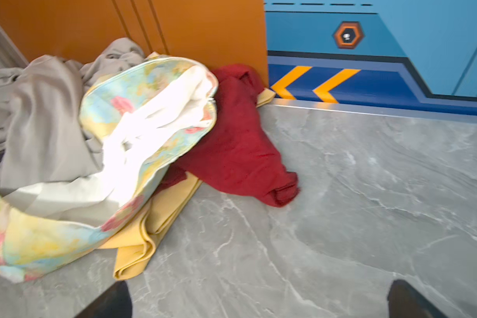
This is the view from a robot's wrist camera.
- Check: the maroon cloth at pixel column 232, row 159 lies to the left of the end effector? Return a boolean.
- true
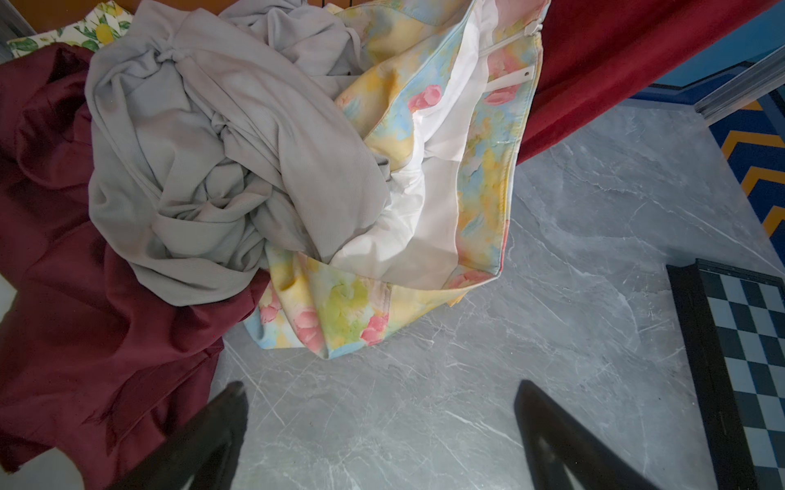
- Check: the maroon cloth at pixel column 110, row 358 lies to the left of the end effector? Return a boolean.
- true
